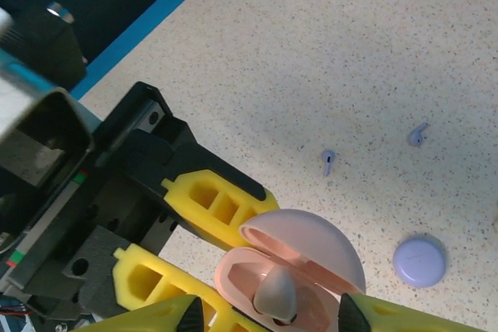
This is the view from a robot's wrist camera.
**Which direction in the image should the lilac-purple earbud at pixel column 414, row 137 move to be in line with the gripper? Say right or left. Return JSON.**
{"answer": "left"}

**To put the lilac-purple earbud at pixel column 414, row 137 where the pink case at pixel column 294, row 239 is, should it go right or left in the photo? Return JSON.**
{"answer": "left"}

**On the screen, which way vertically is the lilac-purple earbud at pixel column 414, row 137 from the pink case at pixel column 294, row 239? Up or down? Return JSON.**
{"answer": "up"}

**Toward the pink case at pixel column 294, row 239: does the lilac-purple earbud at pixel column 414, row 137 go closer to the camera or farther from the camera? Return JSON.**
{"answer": "closer"}

